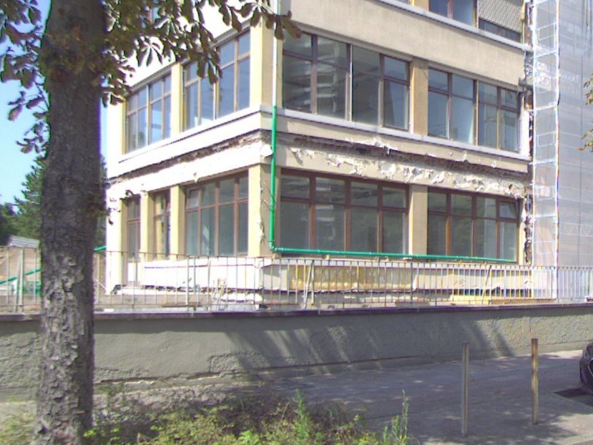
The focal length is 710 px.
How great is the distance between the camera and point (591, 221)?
29.6 m

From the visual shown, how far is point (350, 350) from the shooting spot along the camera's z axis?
1101cm

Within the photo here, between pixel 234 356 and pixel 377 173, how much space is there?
45.7ft

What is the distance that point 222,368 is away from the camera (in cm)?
988

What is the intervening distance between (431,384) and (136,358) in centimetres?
392

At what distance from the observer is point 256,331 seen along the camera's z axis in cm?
1017

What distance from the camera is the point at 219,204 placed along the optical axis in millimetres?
26949

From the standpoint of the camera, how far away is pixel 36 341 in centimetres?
868

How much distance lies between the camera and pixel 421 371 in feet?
35.2

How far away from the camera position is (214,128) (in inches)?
920

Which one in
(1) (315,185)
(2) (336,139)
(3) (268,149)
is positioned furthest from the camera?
(1) (315,185)

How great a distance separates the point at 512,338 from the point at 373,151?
11.2 metres

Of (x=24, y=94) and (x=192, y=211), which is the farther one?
(x=192, y=211)

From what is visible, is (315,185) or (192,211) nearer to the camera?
(315,185)

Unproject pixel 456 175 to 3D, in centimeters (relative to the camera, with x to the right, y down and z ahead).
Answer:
(572, -164, 2503)

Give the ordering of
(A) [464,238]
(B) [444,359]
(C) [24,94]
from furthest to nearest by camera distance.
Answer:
(A) [464,238] > (B) [444,359] > (C) [24,94]

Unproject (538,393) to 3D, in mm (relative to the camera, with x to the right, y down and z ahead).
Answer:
(3171, 2152, 8875)

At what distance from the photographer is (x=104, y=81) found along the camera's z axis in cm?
522

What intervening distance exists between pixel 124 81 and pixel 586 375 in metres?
7.15

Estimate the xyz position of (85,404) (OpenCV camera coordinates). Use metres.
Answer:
(-2.33, 1.97, 8.27)

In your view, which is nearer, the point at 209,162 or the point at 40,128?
the point at 40,128

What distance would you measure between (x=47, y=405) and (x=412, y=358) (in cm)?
585

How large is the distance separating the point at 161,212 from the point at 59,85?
23032mm
